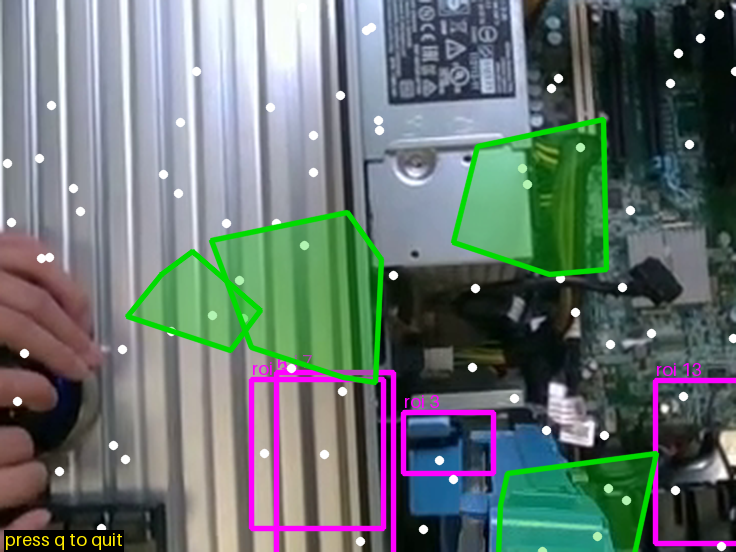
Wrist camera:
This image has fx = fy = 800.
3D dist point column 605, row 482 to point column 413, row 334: 149 mm
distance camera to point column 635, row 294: 366 mm
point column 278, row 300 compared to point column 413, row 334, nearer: Point column 413, row 334
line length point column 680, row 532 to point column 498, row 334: 147 mm
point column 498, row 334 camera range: 447 mm
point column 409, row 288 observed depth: 351 mm
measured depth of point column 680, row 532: 354 mm
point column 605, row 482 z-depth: 425 mm
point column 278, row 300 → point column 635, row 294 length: 220 mm
